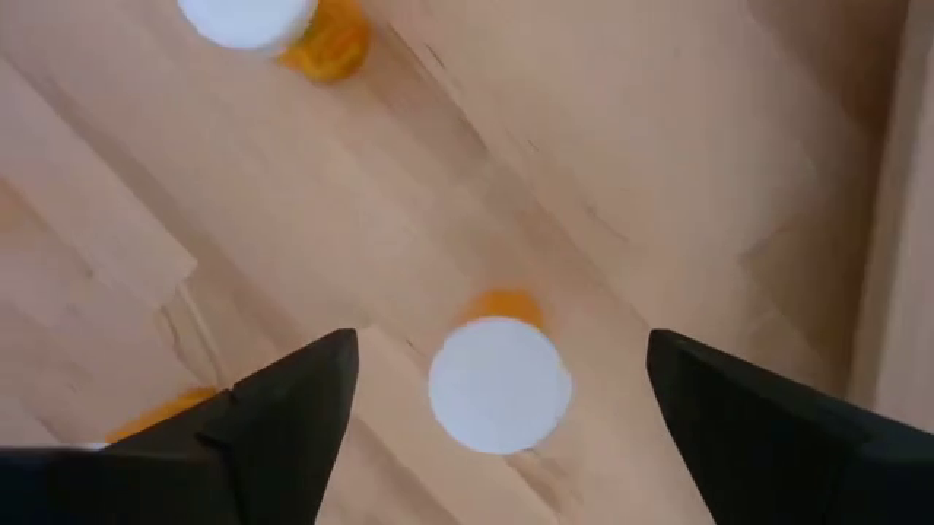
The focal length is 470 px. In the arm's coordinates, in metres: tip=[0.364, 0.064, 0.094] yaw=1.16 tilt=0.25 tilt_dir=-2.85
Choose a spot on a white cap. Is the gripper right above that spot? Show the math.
White cap: at (501, 387)
Going straight down, the gripper lands at: (523, 268)
Error right in the image ~ -0.004 m
Error up in the image ~ -0.027 m
Image right, in the arm's axes = (cos(yaw), sin(yaw)) = (cos(1.16), sin(1.16)) = (0.399, 0.917)
Image up, in the arm's axes = (-sin(yaw), cos(yaw)) = (-0.917, 0.399)
Move = error right * image right + error up * image up = -0.004 * (0.399, 0.917) + (-0.027) * (-0.917, 0.399) = (0.023, -0.014) m
Goal = tip + move = (0.364, 0.064) + (0.023, -0.014) = (0.387, 0.050) m
Distance to move = sqrt(0.023**2 + (-0.014)**2) = 0.027 m
Lined up (within 0.02 m)? 0.027 >= 0.02, so no
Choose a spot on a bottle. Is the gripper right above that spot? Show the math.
Bottle: at (296, 22)
Going straight down, the gripper lands at: (523, 268)
Error right in the image ~ -0.068 m
Error up in the image ~ 0.085 m
Image right, in the arm's axes = (cos(yaw), sin(yaw)) = (cos(1.16), sin(1.16)) = (0.399, 0.917)
Image up, in the arm's axes = (-sin(yaw), cos(yaw)) = (-0.917, 0.399)
Move = error right * image right + error up * image up = -0.068 * (0.399, 0.917) + 0.085 * (-0.917, 0.399) = (-0.105, -0.028) m
Goal = tip + move = (0.364, 0.064) + (-0.105, -0.028) = (0.259, 0.036) m
Distance to move = sqrt((-0.105)**2 + (-0.028)**2) = 0.109 m
Lined up (within 0.02 m)? 0.109 >= 0.02, so no
